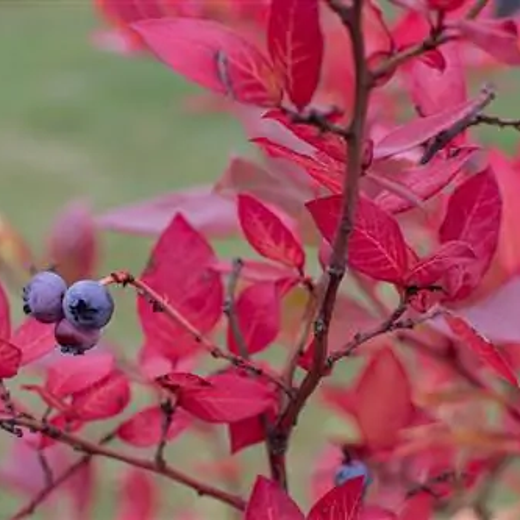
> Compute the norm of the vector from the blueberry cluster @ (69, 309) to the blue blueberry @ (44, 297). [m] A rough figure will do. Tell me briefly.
Straight-line distance, the blueberry cluster @ (69, 309) to the blue blueberry @ (44, 297): 0.01 m.
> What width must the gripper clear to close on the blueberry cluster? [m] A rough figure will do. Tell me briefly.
The blueberry cluster is roughly 0.02 m across.
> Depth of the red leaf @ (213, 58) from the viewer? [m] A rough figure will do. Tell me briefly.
The red leaf @ (213, 58) appears at a camera distance of 0.42 m.
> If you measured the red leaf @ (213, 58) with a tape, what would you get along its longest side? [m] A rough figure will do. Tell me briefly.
The true length of the red leaf @ (213, 58), not its pixel size, is 0.04 m.
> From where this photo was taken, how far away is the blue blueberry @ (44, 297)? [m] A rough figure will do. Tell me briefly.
The distance from the camera to the blue blueberry @ (44, 297) is 0.44 m.
